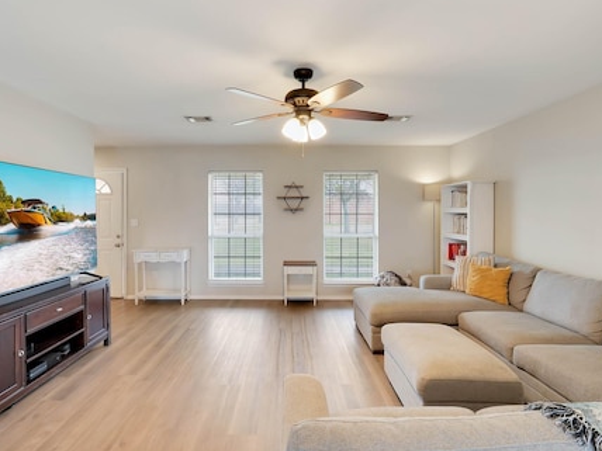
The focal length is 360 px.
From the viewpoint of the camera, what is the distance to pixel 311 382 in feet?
5.32

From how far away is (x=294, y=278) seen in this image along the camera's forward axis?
226 inches

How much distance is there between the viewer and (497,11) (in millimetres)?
1872

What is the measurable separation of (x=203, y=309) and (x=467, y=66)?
169 inches

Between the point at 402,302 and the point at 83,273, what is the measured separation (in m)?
3.22

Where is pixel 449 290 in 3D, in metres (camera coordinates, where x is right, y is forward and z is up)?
(1.71, 4.28, -0.74)

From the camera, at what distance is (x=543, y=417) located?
35.9 inches

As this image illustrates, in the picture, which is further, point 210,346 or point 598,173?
point 210,346

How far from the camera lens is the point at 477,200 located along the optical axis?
4.56 metres

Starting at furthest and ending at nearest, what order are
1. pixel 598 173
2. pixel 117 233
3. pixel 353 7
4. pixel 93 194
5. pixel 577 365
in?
pixel 117 233
pixel 93 194
pixel 598 173
pixel 577 365
pixel 353 7

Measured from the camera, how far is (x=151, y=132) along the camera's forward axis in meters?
4.53

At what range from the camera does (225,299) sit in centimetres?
564

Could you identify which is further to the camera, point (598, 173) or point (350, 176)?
point (350, 176)

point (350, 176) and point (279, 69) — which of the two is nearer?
point (279, 69)

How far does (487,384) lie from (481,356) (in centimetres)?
22

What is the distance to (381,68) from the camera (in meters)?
2.57

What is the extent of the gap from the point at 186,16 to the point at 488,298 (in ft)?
11.9

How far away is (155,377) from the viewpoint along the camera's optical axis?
299cm

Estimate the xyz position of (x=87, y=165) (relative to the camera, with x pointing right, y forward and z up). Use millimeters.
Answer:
(-2480, 3969, 704)

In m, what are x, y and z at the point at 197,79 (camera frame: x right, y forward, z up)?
(-0.81, 2.69, 1.14)

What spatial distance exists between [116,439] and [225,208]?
3.93 metres

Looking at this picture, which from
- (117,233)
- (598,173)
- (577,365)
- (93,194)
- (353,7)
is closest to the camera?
(353,7)

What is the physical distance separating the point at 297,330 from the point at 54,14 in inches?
142
